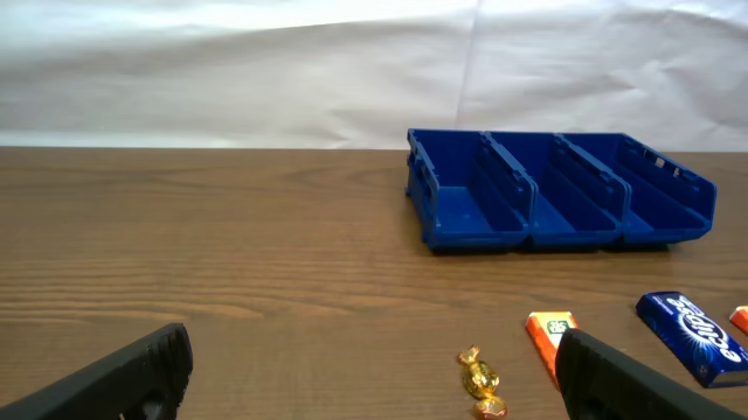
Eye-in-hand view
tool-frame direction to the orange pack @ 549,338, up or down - Down
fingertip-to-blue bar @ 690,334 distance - 12.5 inches
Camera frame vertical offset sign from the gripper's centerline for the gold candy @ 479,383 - Down
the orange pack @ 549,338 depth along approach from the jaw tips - 6.0 inches
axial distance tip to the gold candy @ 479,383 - 4.6 inches
